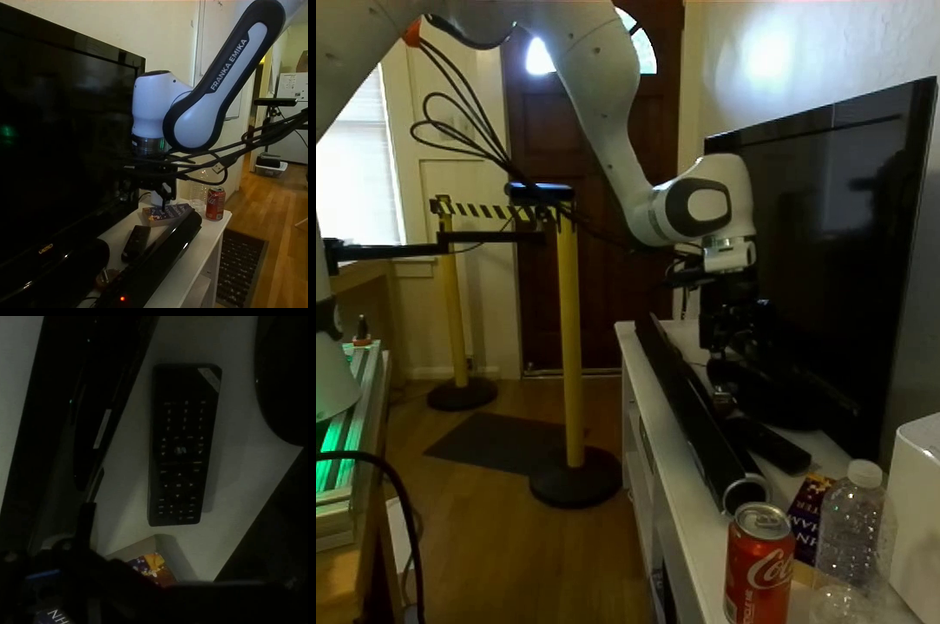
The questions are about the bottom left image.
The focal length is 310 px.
the remote @ 182,444_width - 5.5 cm
range to the remote @ 182,444 - 27.9 cm
